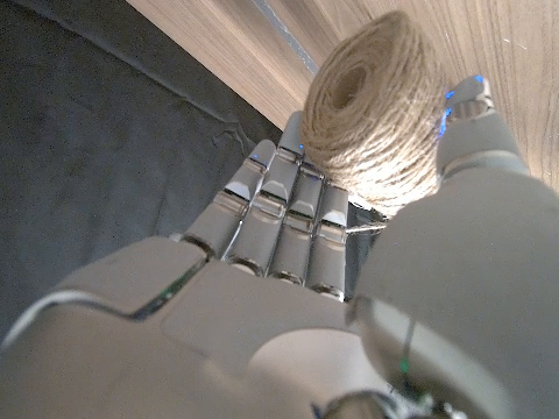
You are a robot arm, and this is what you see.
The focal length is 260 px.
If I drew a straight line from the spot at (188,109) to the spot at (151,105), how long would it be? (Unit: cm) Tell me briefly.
~6.5 centimeters
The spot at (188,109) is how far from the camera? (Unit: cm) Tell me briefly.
55.3 centimeters.
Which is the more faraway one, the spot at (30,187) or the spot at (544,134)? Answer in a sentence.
My answer is the spot at (30,187).
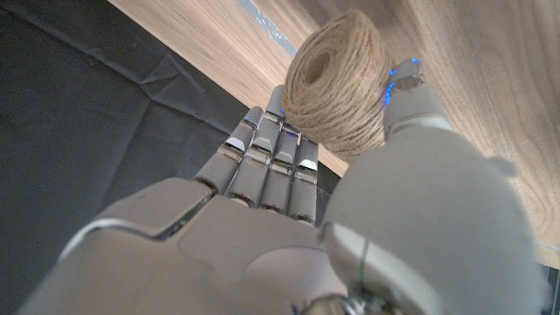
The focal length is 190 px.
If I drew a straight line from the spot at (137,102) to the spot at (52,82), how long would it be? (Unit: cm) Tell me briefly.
~12.1 centimeters
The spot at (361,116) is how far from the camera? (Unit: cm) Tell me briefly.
10.6 centimeters.
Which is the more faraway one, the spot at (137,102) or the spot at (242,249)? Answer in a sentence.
My answer is the spot at (137,102).
